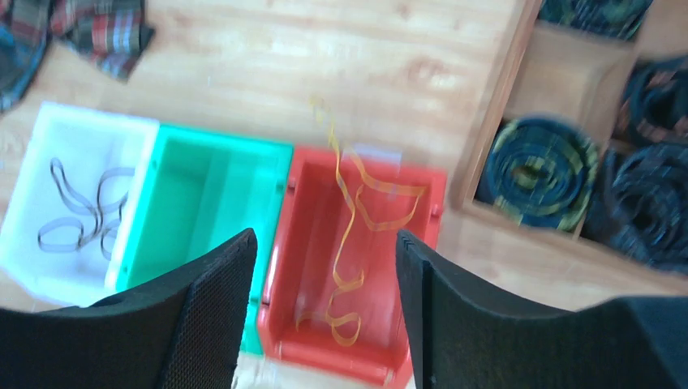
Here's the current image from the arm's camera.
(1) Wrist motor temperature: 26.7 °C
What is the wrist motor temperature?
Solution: The wrist motor temperature is 26.7 °C.
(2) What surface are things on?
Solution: They are on a light wooden surface.
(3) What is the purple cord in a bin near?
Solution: No purple cord is visible; the cord between the gripper's fingers is yellow.
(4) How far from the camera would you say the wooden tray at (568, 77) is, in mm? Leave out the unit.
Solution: 325
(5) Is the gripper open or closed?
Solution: The gripper is open.
